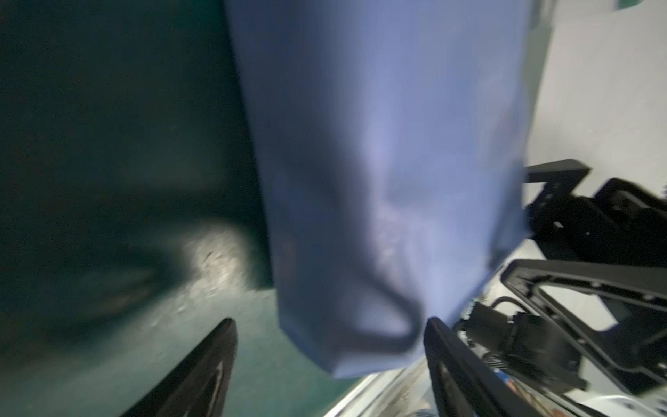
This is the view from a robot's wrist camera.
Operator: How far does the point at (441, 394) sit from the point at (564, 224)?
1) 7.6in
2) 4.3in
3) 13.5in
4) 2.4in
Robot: 1)
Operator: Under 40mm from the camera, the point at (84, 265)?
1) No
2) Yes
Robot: 1)
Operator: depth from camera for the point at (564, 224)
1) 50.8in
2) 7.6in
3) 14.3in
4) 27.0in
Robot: 2)
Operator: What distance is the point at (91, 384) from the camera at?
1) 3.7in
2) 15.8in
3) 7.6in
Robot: 1)
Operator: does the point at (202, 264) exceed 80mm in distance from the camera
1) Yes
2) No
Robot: 1)
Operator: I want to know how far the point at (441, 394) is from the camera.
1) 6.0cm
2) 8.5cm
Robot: 2)
